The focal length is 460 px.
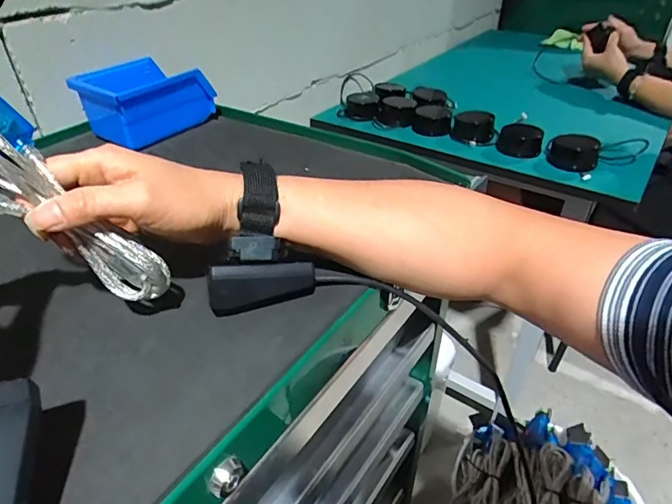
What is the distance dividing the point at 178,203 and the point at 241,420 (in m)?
0.13

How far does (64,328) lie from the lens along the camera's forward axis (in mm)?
304

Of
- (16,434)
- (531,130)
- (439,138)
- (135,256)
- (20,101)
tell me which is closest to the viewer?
(16,434)

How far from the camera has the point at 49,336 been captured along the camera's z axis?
30.0 centimetres

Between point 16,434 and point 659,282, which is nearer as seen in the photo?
point 16,434

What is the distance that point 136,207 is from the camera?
0.846 ft

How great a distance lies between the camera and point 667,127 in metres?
0.87

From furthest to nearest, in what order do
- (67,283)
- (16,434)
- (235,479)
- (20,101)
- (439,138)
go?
(439,138)
(20,101)
(67,283)
(235,479)
(16,434)

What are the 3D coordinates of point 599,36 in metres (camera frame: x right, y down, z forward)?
(0.566, -0.466, 1.026)

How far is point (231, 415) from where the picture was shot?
0.25 m

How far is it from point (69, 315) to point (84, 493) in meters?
0.14

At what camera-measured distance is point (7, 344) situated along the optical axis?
0.964 feet

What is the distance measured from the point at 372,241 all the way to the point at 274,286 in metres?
0.07

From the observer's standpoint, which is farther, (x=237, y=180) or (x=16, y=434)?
(x=237, y=180)

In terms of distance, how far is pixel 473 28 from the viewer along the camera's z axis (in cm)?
156.2

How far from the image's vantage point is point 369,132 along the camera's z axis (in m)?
0.91

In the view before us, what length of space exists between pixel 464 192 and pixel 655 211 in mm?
893

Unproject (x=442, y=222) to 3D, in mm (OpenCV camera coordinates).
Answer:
(71, -20, 315)

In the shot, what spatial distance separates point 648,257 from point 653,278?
0.01 meters

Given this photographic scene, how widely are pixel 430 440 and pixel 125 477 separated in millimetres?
1104

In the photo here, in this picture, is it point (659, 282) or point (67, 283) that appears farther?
point (67, 283)

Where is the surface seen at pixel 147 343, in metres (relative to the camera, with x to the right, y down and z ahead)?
(-0.120, 0.058, 0.286)

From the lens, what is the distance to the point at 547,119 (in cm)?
106.3
